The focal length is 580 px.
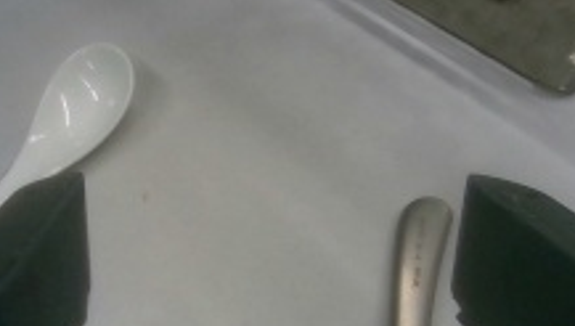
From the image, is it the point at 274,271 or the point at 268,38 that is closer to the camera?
the point at 274,271

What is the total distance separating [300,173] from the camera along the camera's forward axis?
237mm

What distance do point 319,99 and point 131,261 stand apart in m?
0.108

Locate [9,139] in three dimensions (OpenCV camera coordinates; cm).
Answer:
(-12.7, -1.1, 24.9)

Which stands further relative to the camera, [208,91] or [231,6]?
[231,6]

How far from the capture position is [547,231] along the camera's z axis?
8.3 cm

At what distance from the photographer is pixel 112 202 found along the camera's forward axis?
229mm

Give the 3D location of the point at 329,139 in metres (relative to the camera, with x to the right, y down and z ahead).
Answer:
(0.017, -0.010, 0.247)

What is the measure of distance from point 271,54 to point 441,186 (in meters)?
0.100

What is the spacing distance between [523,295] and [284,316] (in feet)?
0.416

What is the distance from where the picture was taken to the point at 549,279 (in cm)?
8.1

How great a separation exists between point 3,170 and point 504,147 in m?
0.211

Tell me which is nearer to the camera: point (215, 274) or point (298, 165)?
point (215, 274)

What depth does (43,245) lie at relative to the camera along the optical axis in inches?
2.86

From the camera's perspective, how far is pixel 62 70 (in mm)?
249

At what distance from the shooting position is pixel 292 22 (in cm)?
28.8

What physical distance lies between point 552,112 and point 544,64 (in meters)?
0.020

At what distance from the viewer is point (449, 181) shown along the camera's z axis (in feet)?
0.770

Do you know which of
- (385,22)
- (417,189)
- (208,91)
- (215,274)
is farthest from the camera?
(385,22)

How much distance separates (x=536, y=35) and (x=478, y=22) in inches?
1.04

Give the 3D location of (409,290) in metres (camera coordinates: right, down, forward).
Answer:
(0.042, 0.045, 0.207)

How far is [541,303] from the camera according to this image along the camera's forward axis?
0.083 metres

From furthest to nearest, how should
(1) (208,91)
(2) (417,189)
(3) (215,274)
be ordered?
(1) (208,91) > (2) (417,189) > (3) (215,274)
